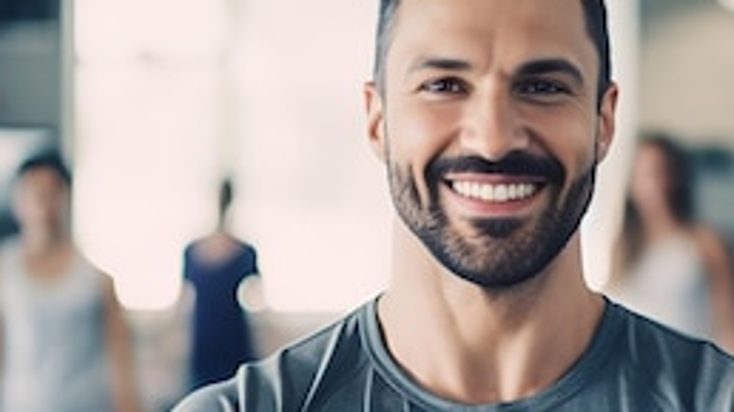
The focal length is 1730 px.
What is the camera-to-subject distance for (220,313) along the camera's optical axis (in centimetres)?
623

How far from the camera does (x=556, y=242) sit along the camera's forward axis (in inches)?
54.7

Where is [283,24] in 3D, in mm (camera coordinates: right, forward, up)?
(-477, 10107, 1043)

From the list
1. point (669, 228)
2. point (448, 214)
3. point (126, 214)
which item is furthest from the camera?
point (126, 214)

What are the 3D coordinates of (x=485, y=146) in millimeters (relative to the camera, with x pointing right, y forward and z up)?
(92, 1347, 46)

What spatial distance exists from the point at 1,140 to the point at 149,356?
152 cm

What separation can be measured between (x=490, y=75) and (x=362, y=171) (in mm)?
8839

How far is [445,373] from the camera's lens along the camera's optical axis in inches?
56.5

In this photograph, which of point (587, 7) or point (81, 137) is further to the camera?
point (81, 137)

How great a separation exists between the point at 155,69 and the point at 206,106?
0.35 meters

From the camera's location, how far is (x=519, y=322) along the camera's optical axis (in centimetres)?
143

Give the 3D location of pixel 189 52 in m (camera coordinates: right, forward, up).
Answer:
(-1.00, 10.00, 0.87)

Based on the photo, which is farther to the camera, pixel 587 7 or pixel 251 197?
pixel 251 197

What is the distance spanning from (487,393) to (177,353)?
19.2ft

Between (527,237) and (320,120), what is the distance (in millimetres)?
8798

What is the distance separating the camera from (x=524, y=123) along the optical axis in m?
1.36

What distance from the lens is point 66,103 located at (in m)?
8.84

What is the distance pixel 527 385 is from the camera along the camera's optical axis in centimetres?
143

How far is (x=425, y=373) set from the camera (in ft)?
4.74

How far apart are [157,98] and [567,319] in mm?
8658

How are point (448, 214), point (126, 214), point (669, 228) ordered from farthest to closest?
point (126, 214)
point (669, 228)
point (448, 214)

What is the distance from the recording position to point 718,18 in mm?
10302

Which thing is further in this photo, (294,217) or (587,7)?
(294,217)
